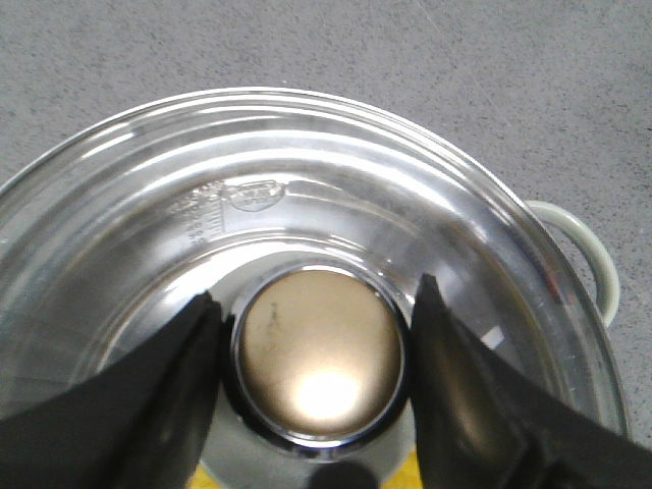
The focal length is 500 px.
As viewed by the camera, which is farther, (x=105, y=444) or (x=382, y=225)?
(x=382, y=225)

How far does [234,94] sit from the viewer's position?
210 millimetres

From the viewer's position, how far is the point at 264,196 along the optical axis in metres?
0.228

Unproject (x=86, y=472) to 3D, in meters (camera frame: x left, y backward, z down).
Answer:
(0.028, -0.058, 0.029)

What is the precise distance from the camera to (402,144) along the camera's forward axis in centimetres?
21.2

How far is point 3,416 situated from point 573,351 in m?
0.208

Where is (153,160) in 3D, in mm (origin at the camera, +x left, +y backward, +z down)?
(70, -203, -25)

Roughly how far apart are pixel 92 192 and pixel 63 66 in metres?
0.243

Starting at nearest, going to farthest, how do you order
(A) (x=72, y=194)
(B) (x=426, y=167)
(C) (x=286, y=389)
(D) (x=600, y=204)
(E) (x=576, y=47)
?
1. (C) (x=286, y=389)
2. (A) (x=72, y=194)
3. (B) (x=426, y=167)
4. (D) (x=600, y=204)
5. (E) (x=576, y=47)

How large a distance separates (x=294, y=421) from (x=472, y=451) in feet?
0.118

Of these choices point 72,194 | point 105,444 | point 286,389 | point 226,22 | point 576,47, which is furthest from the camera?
point 576,47

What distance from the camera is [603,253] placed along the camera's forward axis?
9.10 inches

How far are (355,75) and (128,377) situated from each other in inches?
14.89

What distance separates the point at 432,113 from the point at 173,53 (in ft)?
0.709

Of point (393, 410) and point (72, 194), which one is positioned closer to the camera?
point (393, 410)

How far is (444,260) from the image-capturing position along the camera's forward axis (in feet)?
0.744

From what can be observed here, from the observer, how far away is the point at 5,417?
17.0cm

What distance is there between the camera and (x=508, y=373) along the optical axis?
8.5 cm

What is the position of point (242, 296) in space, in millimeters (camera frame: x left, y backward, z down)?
(19, -112, 17)

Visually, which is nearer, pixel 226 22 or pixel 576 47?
pixel 226 22

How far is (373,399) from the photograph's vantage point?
10.5cm

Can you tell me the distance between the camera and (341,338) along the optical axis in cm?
10.9

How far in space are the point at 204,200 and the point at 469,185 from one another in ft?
0.377
